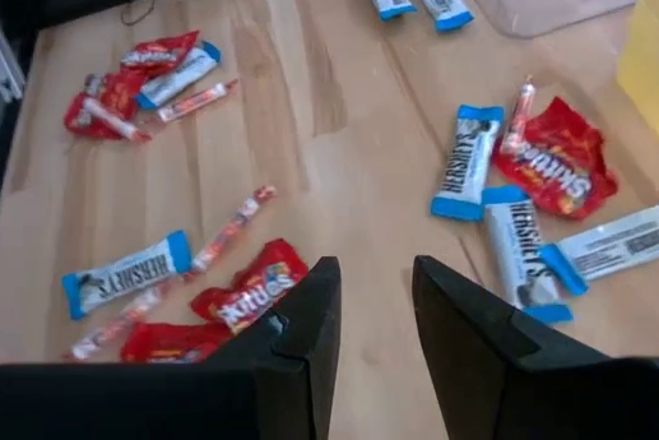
narrower than 10 centimetres, the red packet located at (557, 167)? Write 1 for yes and 0 for no.
1
